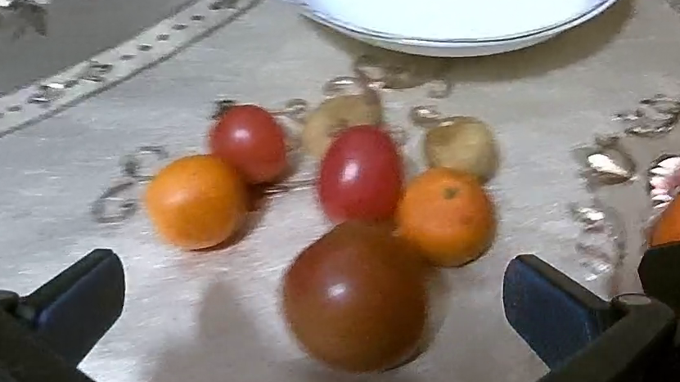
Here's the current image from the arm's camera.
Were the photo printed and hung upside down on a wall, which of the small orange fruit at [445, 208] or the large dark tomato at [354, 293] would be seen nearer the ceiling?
the large dark tomato

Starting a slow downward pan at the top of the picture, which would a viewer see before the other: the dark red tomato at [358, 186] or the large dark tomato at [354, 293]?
the dark red tomato

